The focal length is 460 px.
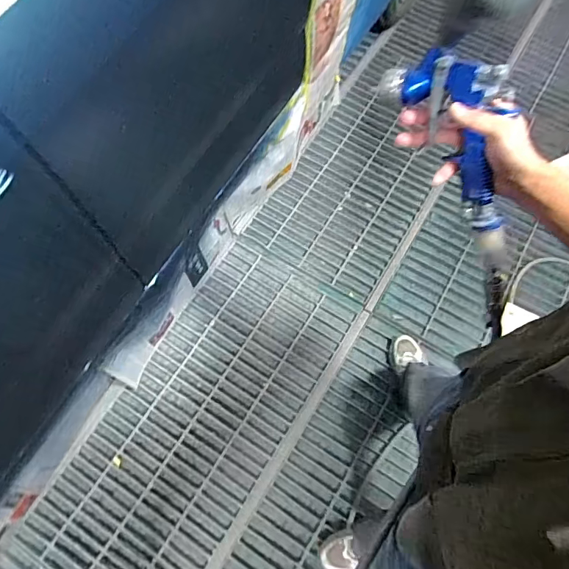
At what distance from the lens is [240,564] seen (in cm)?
129.8

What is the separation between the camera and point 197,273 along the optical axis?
1.516 meters

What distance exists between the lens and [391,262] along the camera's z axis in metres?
1.659

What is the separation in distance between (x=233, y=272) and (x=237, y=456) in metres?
0.613

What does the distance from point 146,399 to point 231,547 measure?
1.657ft

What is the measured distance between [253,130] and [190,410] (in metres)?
0.889

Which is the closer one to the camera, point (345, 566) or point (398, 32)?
point (345, 566)

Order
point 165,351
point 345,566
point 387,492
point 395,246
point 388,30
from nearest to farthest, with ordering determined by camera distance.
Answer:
point 345,566
point 387,492
point 165,351
point 395,246
point 388,30

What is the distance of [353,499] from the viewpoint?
1.357 m

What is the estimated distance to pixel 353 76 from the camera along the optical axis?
6.733 ft

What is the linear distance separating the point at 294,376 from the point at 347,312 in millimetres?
291

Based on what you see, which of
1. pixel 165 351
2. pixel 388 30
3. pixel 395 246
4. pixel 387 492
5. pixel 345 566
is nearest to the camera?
pixel 345 566

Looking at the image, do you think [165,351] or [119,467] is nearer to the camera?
[119,467]

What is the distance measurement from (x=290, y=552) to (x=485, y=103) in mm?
1291

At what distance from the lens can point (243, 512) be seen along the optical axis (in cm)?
134.8

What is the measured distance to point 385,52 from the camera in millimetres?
2105

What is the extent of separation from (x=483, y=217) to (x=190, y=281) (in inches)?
44.44

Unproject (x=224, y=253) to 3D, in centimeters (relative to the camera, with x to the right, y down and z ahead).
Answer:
(-21.3, -11.1, 162.4)

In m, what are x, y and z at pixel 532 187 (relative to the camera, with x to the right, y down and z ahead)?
(0.259, -0.102, 0.477)

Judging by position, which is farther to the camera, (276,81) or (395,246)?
(395,246)

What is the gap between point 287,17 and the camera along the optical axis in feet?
3.809

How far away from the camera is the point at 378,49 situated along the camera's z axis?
81.74 inches

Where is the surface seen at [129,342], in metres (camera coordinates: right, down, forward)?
(-0.449, 0.169, 1.319)
